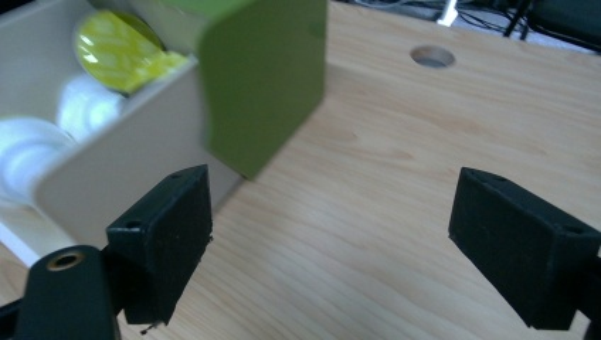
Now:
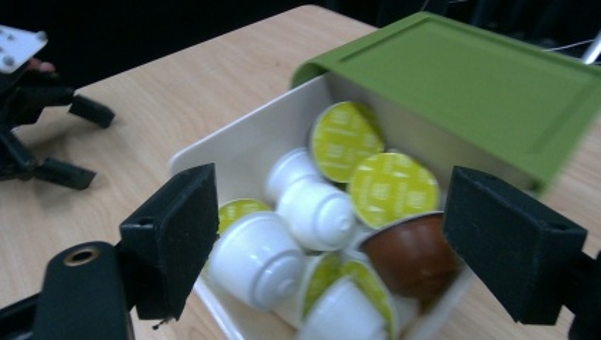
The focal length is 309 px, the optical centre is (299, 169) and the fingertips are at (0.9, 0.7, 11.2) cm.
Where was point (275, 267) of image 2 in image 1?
[25, 157]
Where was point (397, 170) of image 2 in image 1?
[170, 67]
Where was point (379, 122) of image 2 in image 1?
[150, 29]
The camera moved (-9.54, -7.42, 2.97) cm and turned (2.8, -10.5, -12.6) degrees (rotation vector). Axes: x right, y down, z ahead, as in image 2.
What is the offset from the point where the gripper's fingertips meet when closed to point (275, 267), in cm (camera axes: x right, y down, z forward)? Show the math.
Same point in image 1: (25, 157)
Lens distortion: small
Corrected for the turn = (25, 157) rotated by (-2.8, 10.5, 12.6) degrees = (120, 126)
Parallax in x = 120 - 275 = -155 px
Pixels from centre = 120 - 299 = -179 px
Depth = (focal length * move right - pixels from centre * move ahead) / parallax = (309 * (-9.54) - (-179) * 2.97) / (-155) = (-2947.86 - (-531.63)) / (-155) = -2416.23 / (-155) = 15.6 cm
Right of the camera = (x - centre x) * depth / focal length = (275 - 299) * 15.6 / 309 = -1.2 cm
Down from the camera = (y - centre y) * depth / focal length = (267 - 169) * 15.6 / 309 = 4.9 cm
From the fingertips = (right, down, depth) - fingertips = (-1.2, 4.9, 15.6) - (0.9, 0.7, 11.2) = (-2.1, 4.2, 4.4) cm
Between the fingers? no
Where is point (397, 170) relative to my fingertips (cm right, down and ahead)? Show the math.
Same point in image 1: (170, 67)
Lens distortion: small
Corrected for the turn = (170, 67) rotated by (-2.8, 10.5, 12.6) degrees = (255, 70)
Parallax in x = 255 - 397 = -142 px
Pixels from centre = 255 - 299 = -44 px
Depth = (focal length * move right - pixels from centre * move ahead) / parallax = (309 * (-9.54) - (-44) * 2.97) / (-142) = (-2947.86 - (-130.68)) / (-142) = -2817.18 / (-142) = 19.8 cm
Right of the camera = (x - centre x) * depth / focal length = (397 - 299) * 19.8 / 309 = 6.3 cm
Down from the camera = (y - centre y) * depth / focal length = (170 - 169) * 19.8 / 309 = 0.1 cm
From the fingertips = (right, down, depth) - fingertips = (6.3, 0.1, 19.8) - (0.9, 0.7, 11.2) = (5.4, -0.6, 8.6) cm
Between the fingers? no
